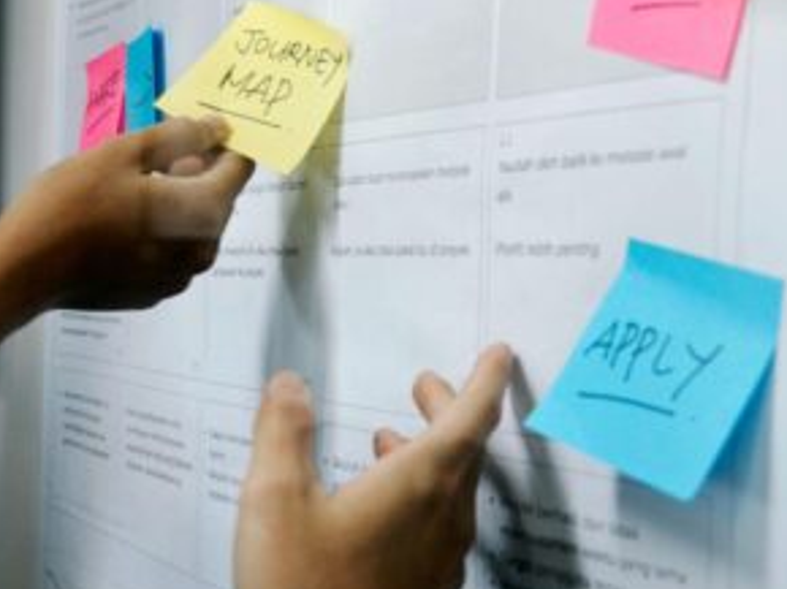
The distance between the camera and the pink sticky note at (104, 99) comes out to 31 in.
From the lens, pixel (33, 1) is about 36 in away.
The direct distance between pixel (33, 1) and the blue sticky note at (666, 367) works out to 23 in.
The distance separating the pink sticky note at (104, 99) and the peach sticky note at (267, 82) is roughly 8 in.
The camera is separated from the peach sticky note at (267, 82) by 24 in.
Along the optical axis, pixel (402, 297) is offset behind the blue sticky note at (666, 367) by 4 in.
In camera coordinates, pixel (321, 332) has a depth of 24 in.
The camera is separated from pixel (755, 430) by 18 in.
